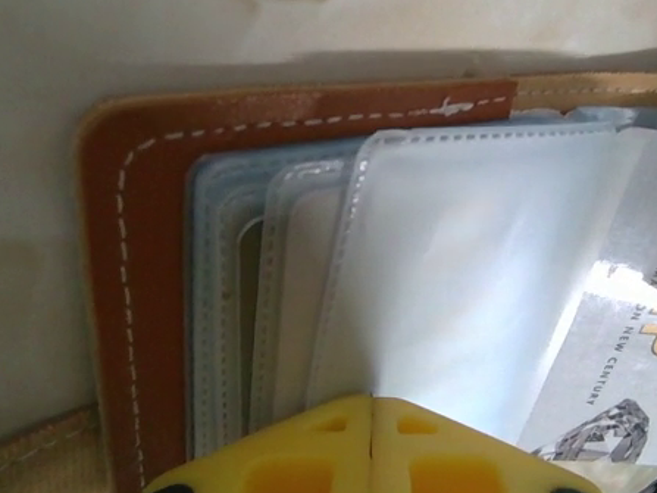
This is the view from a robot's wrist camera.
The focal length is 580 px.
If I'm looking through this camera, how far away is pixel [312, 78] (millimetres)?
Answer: 67 mm
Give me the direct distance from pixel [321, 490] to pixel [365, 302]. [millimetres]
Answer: 25 mm
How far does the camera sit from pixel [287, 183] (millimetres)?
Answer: 65 mm
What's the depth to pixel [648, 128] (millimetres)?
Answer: 97 mm
